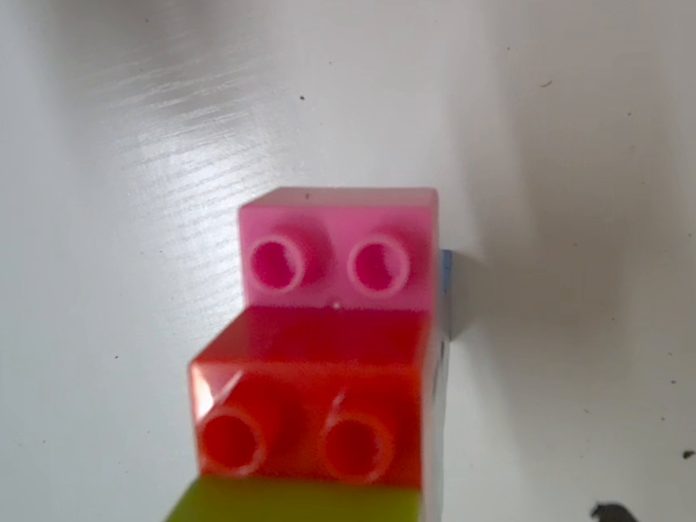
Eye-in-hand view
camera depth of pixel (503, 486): 0.200 m
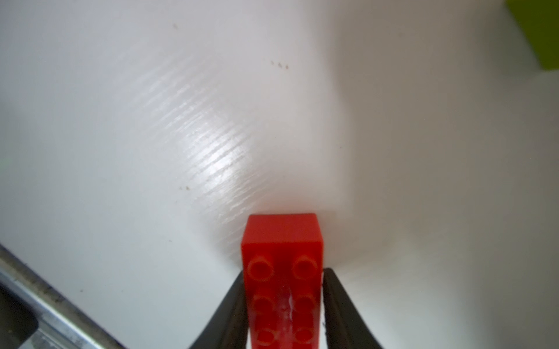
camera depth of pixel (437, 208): 0.093 m
